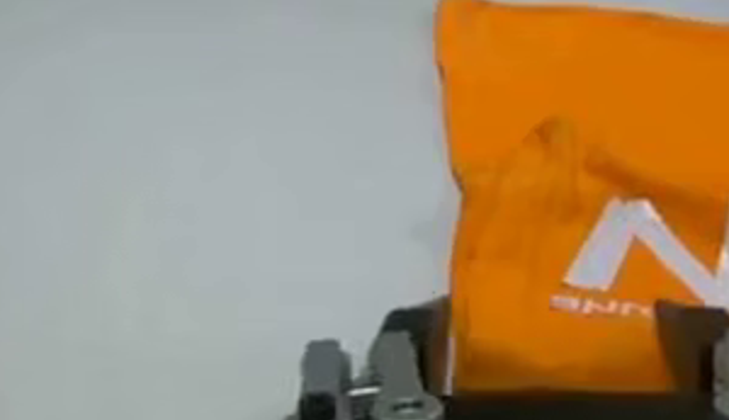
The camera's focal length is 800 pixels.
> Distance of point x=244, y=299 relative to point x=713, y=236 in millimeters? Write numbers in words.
one hundred sixty millimetres
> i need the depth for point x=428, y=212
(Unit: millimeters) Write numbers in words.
two hundred ninety-seven millimetres
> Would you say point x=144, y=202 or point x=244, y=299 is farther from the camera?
point x=144, y=202
